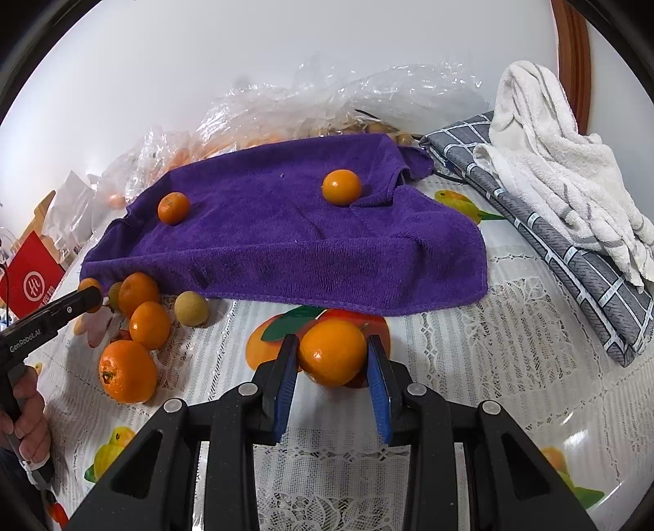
depth excess of the spot at x=508, y=109 over the spot at x=401, y=332 = 0.07 m
nearer of the spot at x=197, y=90 and the spot at x=406, y=301 = the spot at x=406, y=301
camera range to the spot at x=397, y=252 = 0.13 m
